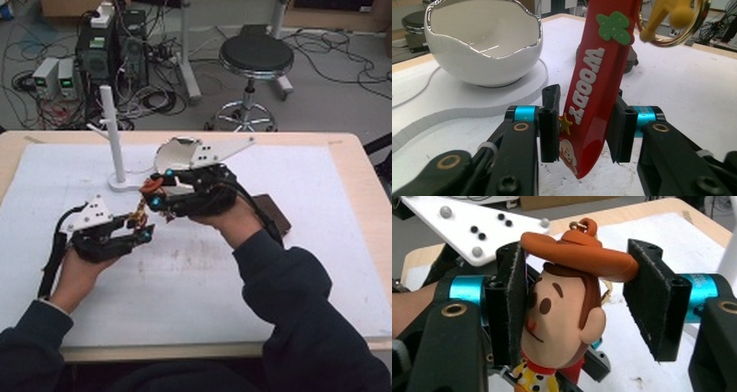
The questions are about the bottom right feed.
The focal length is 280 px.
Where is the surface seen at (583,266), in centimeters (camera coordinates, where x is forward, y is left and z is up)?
(9.8, -0.7, 1.0)

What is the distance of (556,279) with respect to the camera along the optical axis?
10.1 centimetres

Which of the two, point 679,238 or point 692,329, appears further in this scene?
point 679,238

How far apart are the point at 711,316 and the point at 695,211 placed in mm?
594

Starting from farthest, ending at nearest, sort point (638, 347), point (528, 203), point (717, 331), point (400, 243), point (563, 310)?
point (528, 203) > point (400, 243) > point (638, 347) > point (563, 310) > point (717, 331)

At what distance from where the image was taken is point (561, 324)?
0.317 ft

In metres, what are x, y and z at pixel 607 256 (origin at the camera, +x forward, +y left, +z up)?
(0.098, -0.015, 0.013)

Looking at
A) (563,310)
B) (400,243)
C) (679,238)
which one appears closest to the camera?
(563,310)

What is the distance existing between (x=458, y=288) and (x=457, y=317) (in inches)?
0.67

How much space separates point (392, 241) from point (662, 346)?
6.553 ft

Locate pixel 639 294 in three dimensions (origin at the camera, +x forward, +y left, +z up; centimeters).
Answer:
(10.0, -2.7, 0.0)

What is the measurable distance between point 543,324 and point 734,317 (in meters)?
0.057

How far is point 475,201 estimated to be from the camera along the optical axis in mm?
1836

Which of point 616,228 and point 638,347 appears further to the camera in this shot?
point 616,228

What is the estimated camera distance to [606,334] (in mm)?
338

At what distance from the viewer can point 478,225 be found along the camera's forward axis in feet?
0.544

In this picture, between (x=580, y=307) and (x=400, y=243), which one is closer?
(x=580, y=307)

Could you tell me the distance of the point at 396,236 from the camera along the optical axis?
174.0 centimetres

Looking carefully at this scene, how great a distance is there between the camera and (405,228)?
5.933ft

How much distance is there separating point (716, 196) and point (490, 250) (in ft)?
7.710

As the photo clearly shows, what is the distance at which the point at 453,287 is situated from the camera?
83 millimetres

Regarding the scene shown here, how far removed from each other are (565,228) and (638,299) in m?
0.447

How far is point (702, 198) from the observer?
131.7 centimetres
